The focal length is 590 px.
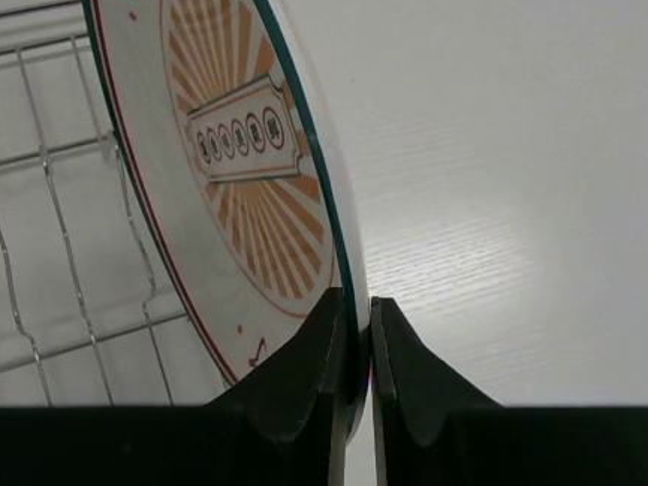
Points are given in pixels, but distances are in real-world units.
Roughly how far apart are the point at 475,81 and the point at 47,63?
0.267 m

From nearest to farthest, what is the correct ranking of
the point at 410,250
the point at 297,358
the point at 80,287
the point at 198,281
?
the point at 297,358 < the point at 198,281 < the point at 80,287 < the point at 410,250

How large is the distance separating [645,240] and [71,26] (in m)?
0.395

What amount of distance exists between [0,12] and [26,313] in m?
0.176

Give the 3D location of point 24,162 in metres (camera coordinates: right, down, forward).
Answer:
(-0.172, -0.047, 0.349)

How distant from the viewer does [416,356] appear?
0.330 ft

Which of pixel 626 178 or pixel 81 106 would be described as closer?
pixel 81 106

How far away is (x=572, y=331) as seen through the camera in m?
0.376

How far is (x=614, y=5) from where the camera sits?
40.4cm

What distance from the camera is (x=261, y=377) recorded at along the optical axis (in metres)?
0.093

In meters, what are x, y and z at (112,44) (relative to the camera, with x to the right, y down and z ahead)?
(-0.077, -0.073, 0.218)

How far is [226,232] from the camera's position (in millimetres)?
211

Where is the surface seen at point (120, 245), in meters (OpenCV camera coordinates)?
(-0.118, 0.001, 0.350)

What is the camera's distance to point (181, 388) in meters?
0.346

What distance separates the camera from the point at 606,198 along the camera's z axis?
0.388 m

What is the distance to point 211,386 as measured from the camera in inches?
13.67

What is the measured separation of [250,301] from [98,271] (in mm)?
171

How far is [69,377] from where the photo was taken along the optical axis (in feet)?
1.116

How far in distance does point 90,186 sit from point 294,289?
21.7cm

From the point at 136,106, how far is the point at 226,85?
0.070m

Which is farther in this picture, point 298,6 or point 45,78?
point 298,6

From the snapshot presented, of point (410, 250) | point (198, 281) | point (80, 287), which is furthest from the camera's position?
point (410, 250)

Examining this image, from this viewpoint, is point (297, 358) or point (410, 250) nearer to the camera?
point (297, 358)
